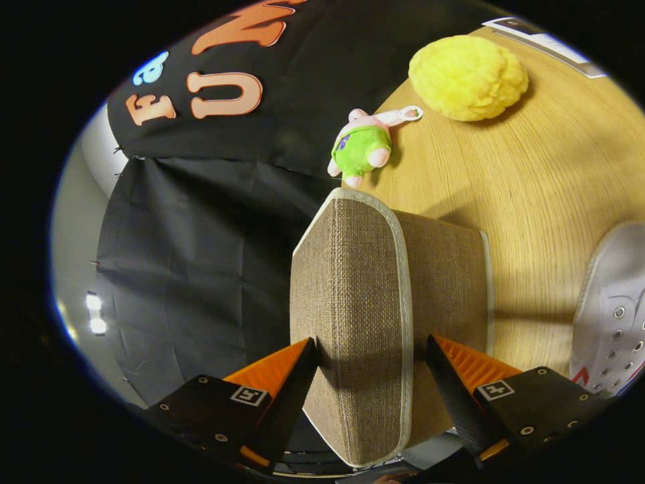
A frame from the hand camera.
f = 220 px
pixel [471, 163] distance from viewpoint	22.9 centimeters.
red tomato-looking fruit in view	No.
